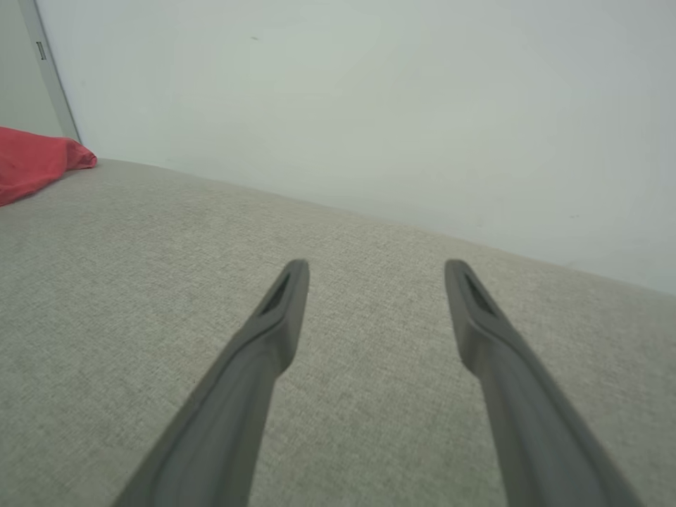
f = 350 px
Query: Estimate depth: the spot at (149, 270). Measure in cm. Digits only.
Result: 24.0
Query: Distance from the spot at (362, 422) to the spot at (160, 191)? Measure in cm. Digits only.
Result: 35.3
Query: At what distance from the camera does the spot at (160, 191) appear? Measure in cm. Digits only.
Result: 39.4
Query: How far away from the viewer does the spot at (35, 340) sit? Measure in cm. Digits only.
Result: 18.5
